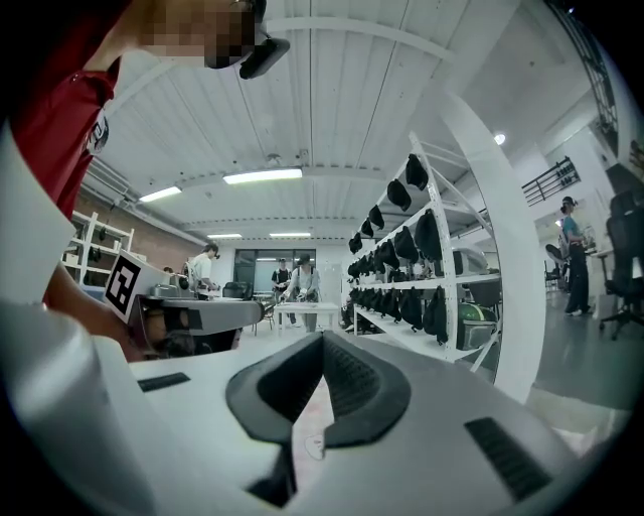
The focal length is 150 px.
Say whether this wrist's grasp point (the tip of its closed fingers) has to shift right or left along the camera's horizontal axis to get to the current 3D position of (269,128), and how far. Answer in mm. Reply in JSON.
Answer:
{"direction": "left", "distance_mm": 588}

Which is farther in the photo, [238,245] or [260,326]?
[238,245]

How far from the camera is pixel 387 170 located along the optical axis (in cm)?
229.8

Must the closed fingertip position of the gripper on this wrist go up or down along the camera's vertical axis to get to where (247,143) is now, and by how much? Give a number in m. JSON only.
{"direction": "up", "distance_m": 1.656}

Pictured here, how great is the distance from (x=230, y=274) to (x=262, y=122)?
15.300 ft

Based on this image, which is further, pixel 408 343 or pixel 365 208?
pixel 365 208

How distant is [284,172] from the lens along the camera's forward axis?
1.894 meters

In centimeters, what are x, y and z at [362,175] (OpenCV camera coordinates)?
(64.0, -132.4, 228.4)

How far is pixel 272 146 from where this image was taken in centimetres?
183.7

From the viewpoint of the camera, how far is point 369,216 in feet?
4.947

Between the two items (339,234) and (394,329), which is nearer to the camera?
(394,329)

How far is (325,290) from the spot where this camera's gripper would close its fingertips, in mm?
5019

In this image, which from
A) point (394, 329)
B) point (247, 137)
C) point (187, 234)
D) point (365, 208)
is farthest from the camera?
point (187, 234)

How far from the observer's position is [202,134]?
1404 millimetres

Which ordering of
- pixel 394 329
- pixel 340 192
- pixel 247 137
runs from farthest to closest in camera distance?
pixel 340 192
pixel 247 137
pixel 394 329

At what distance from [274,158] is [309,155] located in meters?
0.654

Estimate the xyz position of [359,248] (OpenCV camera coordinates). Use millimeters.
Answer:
(536, -120, 2226)

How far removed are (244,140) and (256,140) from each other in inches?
6.90

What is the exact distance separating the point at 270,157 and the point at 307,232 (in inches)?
111.67

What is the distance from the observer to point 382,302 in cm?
115.5

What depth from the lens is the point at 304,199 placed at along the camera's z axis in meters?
3.233

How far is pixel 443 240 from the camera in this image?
0.650 metres

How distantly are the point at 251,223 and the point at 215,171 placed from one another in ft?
6.733

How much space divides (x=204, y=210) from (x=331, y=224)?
350.1 cm

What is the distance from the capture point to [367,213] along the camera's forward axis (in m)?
3.844

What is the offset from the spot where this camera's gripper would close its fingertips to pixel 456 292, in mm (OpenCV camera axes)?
(638, 120, 472)

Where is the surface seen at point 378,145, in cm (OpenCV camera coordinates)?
(78.8, -158.7, 182.4)
